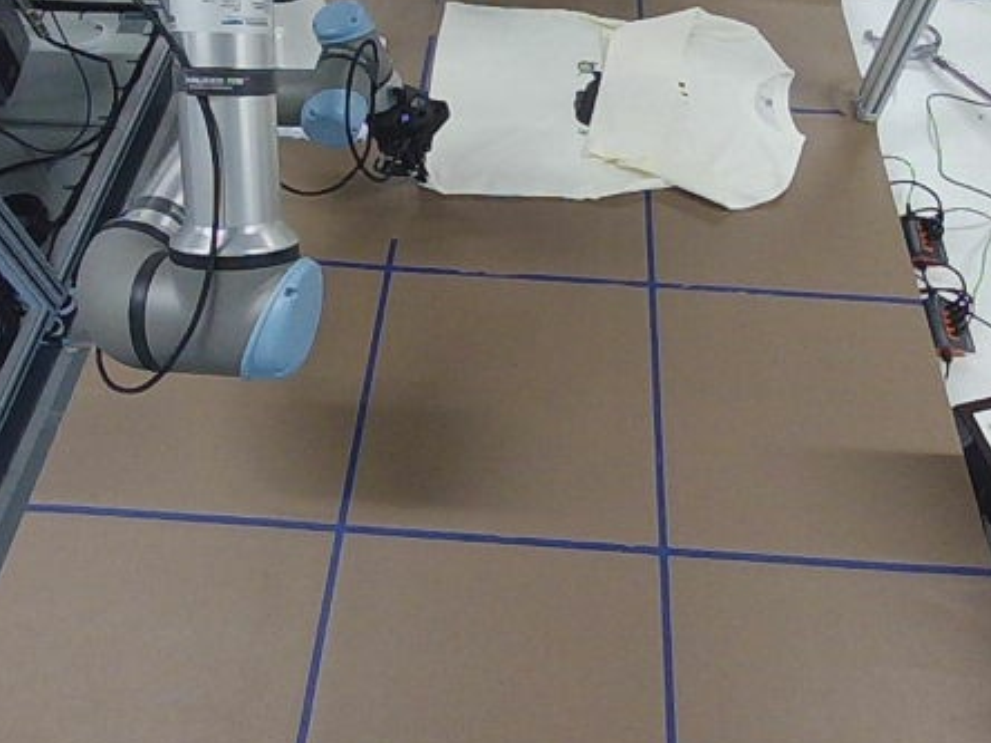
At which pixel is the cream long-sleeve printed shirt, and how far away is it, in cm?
(541, 101), 146.7 cm
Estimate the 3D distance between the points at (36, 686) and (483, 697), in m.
0.50
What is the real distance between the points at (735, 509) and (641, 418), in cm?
16.5
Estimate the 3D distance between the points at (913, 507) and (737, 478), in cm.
22.0
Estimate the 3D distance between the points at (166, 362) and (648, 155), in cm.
88.7
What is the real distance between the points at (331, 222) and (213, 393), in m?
0.33
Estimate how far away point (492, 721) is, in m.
0.90
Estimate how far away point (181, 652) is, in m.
0.94
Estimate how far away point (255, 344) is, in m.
0.73
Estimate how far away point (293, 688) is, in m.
0.92
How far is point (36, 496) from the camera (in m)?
1.05
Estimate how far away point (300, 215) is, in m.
1.32
